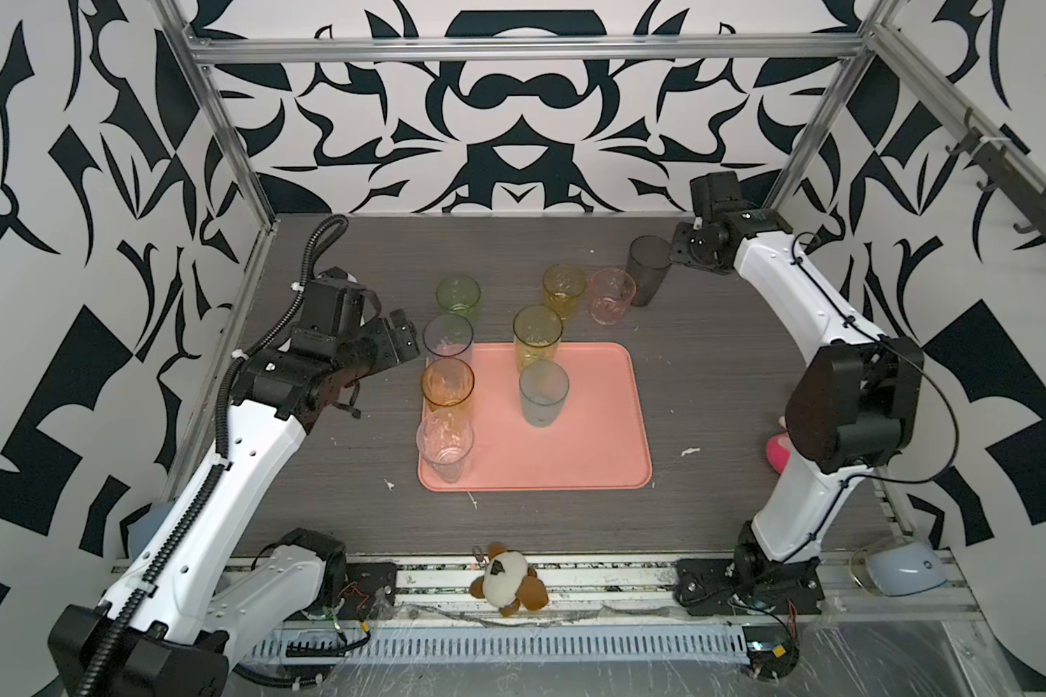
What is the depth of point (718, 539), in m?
0.799
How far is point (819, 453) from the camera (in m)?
0.513
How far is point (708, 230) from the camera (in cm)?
68.9
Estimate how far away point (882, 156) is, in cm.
93.2
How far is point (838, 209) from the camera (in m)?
1.053
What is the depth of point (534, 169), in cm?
119.3
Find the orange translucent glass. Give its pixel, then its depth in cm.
(444, 384), 88.4 cm
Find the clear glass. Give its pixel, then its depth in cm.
(448, 446), 87.9 cm
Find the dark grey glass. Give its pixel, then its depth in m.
(651, 256), 0.991 m
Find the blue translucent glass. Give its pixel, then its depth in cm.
(443, 333), 88.1 cm
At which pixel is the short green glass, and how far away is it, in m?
(455, 293), 1.024 m
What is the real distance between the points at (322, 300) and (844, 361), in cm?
51.3
